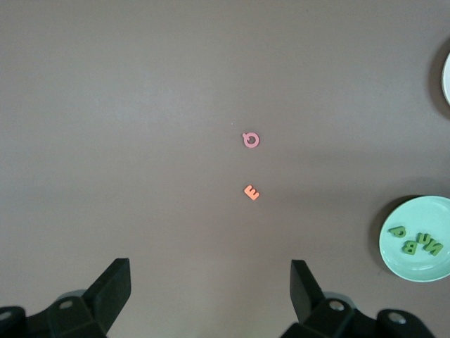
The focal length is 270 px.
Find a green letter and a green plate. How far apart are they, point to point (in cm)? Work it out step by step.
Green letter: pixel (399, 232), depth ≈ 60.6 cm
Green plate: pixel (422, 260), depth ≈ 62.0 cm
Offset across the image ≈ 9.5 cm
Depth offset = 62.0 - 60.6 = 1.4 cm
Distance = sqrt(offset across the image^2 + depth offset^2) = sqrt(9.5^2 + 1.4^2) = 9.6 cm
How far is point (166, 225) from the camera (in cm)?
64.4
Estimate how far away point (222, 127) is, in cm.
59.9
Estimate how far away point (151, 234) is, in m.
0.649
